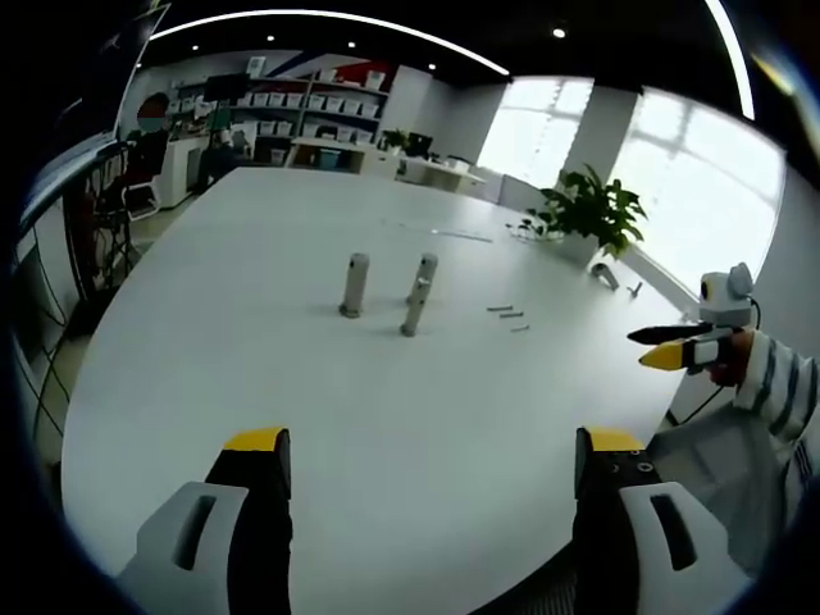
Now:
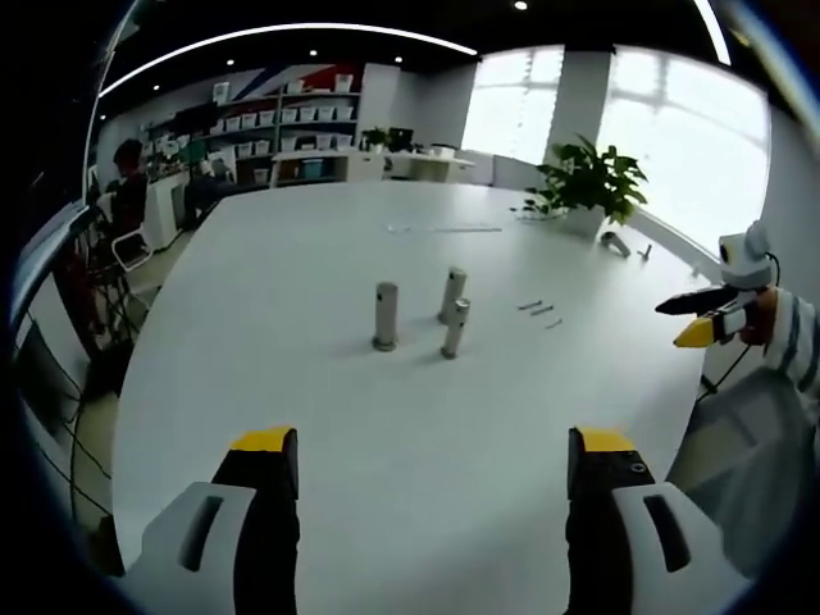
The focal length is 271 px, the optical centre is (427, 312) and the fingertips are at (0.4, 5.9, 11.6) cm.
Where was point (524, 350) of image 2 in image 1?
[484, 344]
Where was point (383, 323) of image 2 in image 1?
[352, 291]
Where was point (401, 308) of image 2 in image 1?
[371, 280]
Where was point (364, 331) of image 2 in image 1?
[333, 298]
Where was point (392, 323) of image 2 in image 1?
[360, 293]
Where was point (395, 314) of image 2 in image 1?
[364, 284]
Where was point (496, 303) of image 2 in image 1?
[470, 302]
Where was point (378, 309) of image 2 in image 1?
[349, 276]
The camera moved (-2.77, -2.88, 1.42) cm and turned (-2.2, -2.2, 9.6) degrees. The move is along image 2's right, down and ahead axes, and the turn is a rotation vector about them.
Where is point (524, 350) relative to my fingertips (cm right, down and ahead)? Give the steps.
Match in image 1: (484, 344)
Lens distortion: small
With the camera's turn undone = (484, 344) rotated by (2.2, 2.2, -9.6) degrees = (498, 323)
Shift in y = 323 - 350 = -27 px
Pixels from centre = 323 - 312 = 11 px
Depth = (focal length * move down - pixels from centre * move ahead) / shift = (271 * (-2.88) - 11 * 1.42) / (-27) = (-780.48 - 15.62) / (-27) = -796.1 / (-27) = 29.5 cm
Right of the camera ~ 11.2 cm
Down from the camera ~ 4.4 cm
Offset = (right, down, depth) - fingertips = (11.2, 4.4, 29.5) - (0.4, 5.9, 11.6) = (10.8, -1.5, 17.9) cm
Would closing now pinch that exact spot? no
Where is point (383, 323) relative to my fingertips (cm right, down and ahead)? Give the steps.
Match in image 1: (352, 291)
Lens distortion: small
With the camera's turn undone = (352, 291) rotated by (2.2, 2.2, -9.6) degrees = (360, 293)
Shift in y = 293 - 323 = -30 px
Pixels from centre = 293 - 312 = -19 px
Depth = (focal length * move down - pixels from centre * move ahead) / shift = (271 * (-2.88) - (-19) * 1.42) / (-30) = (-780.48 - (-26.98)) / (-30) = -753.5 / (-30) = 25.1 cm
Right of the camera = (x - centre x) * depth / focal length = (383 - 427) * 25.1 / 271 = -4.1 cm
Down from the camera = (y - centre y) * depth / focal length = (323 - 312) * 25.1 / 271 = 1.0 cm
Offset = (right, down, depth) - fingertips = (-4.1, 1.0, 25.1) - (0.4, 5.9, 11.6) = (-4.5, -4.9, 13.5) cm
Would closing now pinch that exact spot? no
